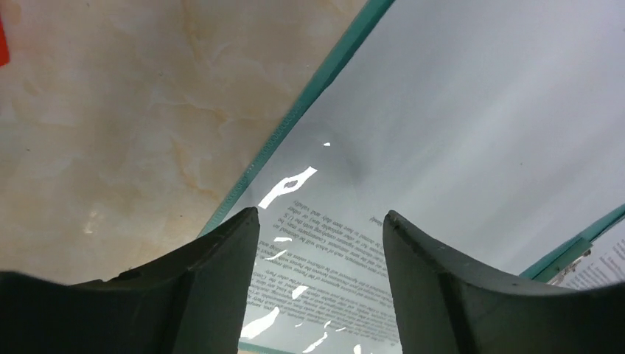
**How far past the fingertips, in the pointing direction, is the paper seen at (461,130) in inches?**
1.8 inches.

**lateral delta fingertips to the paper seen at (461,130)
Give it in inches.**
Right: 3.0 inches.

